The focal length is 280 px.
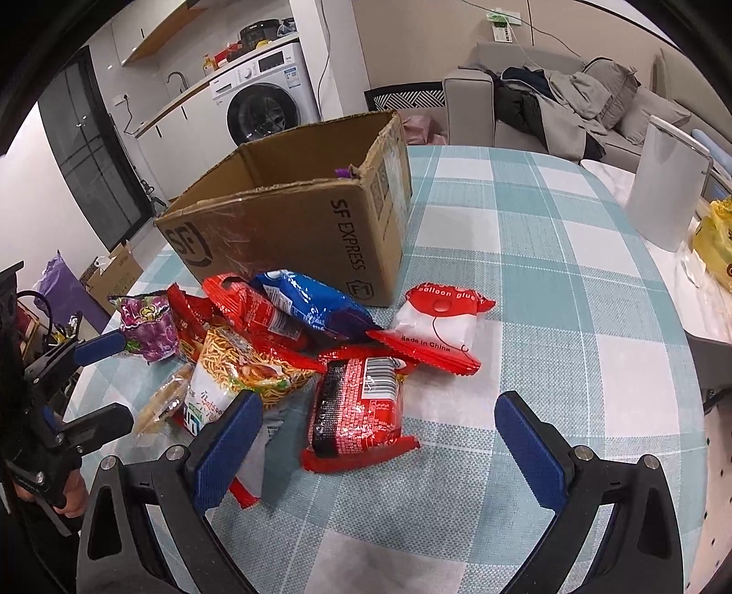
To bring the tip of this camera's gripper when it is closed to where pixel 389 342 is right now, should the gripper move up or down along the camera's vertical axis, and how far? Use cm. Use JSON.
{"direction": "up", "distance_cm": 2.2}

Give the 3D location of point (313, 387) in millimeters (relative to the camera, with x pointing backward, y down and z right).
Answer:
(-176, 46, -43)

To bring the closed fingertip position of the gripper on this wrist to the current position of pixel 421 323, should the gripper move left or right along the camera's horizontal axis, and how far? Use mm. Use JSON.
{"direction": "right", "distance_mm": 23}

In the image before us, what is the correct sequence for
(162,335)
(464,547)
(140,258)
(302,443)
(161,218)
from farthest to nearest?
(140,258), (162,335), (161,218), (302,443), (464,547)

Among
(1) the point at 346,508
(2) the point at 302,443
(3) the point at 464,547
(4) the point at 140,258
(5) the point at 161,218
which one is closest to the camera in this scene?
(3) the point at 464,547

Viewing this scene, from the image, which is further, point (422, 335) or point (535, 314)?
point (535, 314)

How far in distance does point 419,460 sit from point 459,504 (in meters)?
0.034

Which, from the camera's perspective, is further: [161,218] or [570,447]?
[161,218]

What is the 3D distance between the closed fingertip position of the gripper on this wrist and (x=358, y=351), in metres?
0.044

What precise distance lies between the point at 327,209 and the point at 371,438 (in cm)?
11.9

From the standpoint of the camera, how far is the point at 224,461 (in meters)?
0.071

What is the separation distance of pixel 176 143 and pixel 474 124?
7.709 feet

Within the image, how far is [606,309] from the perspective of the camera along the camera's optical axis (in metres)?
0.172

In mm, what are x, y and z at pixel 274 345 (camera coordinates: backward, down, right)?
(-147, 16, -58)

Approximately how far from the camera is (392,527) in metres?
0.117

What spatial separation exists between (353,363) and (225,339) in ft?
0.246

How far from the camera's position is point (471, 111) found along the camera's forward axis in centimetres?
85.8

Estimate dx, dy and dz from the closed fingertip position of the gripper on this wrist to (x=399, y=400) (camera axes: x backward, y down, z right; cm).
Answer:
(-1.8, 0.9, 1.0)

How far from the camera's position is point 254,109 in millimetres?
1256

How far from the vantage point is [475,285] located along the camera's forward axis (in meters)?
0.208

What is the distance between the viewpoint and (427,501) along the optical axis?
123mm

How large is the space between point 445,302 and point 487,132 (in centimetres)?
113.7

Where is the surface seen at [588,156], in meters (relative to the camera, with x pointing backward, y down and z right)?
(-0.776, -0.661, 0.863)

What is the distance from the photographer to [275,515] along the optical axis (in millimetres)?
126

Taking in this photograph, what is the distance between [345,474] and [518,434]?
9.9 cm

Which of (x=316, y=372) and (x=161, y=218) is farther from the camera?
(x=161, y=218)

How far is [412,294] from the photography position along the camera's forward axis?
0.598 feet
